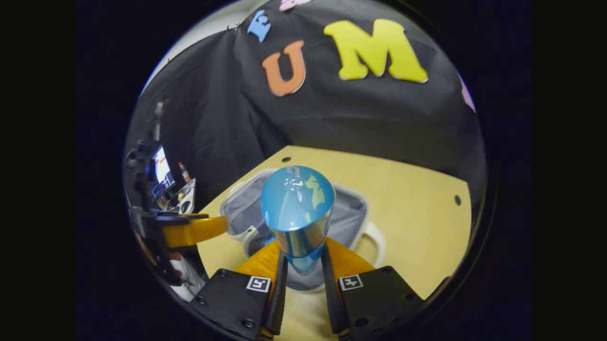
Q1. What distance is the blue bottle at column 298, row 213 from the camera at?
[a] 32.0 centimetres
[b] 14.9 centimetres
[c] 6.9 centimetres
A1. c

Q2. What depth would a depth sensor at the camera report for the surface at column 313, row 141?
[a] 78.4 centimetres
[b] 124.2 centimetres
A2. a

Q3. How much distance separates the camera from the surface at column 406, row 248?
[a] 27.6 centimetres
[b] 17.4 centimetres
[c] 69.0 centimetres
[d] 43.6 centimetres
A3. a

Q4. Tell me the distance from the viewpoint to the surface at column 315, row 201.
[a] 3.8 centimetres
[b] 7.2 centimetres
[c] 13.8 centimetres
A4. b

